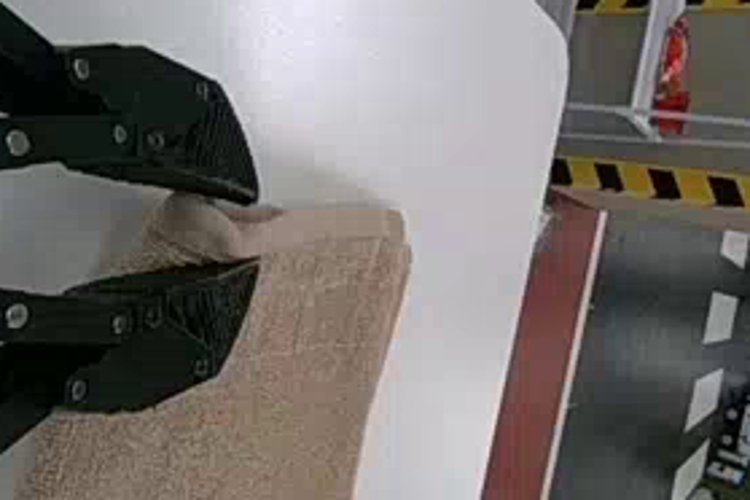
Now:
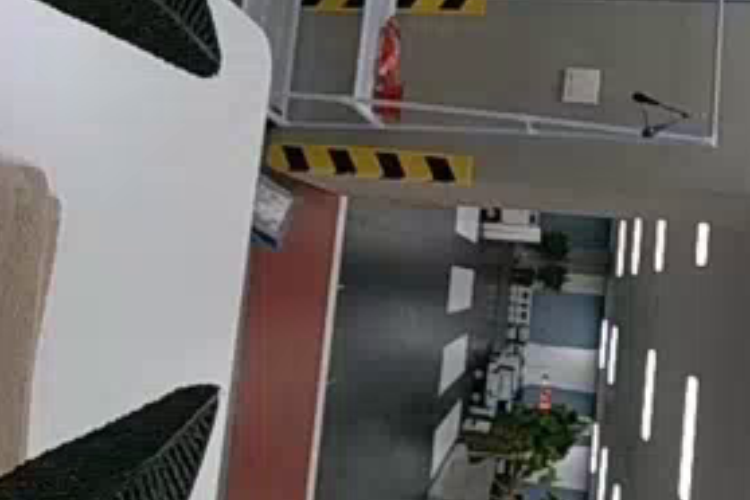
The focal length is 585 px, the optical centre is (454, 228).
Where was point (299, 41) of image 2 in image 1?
[572, 49]
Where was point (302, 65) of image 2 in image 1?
[575, 74]
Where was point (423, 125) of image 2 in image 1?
[710, 140]
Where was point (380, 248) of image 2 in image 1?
[634, 266]
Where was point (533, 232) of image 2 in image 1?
out of view
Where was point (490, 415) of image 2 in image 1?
[743, 464]
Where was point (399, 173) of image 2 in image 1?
[673, 193]
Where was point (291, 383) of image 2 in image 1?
[532, 401]
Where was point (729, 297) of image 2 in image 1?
out of view
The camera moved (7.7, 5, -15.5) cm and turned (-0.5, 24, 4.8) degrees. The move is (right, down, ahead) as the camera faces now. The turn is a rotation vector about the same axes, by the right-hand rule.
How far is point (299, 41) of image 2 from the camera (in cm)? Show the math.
Match in image 1: (572, 49)
Lens distortion: small
With the camera's turn undone = (572, 49) rotated by (0.5, -24, -4.8) degrees = (307, 43)
Parallax in x = 307 - 299 = 8 px, too small to triangulate
Estimated depth: about 225.0 cm
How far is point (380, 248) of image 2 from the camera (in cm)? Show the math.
Match in image 1: (634, 266)
Lens distortion: small
With the camera's turn undone = (634, 266) rotated by (0.5, -24, -4.8) degrees = (386, 255)
Parallax in y = 255 - 248 = 7 px, too small to triangulate
Estimated depth: about 392.1 cm
